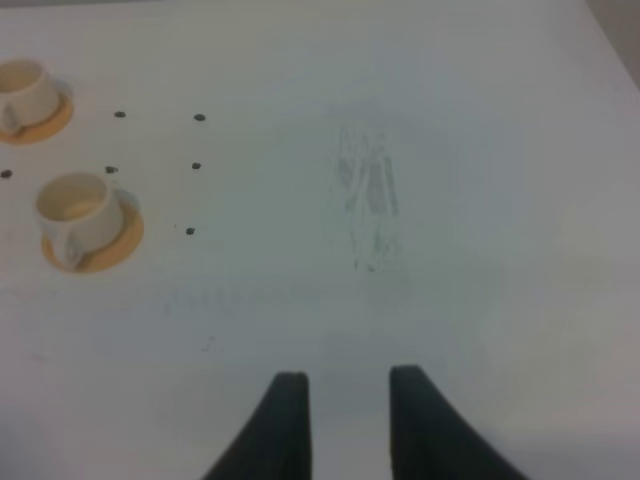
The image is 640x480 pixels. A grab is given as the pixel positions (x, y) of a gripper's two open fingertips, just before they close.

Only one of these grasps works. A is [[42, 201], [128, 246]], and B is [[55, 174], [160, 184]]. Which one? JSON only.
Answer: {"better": "A", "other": "misses"}

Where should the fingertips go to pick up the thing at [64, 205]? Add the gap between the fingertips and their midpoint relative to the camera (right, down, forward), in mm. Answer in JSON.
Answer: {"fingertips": [[33, 247], [136, 204]], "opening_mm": 78, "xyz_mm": [-172, -14, 450]}

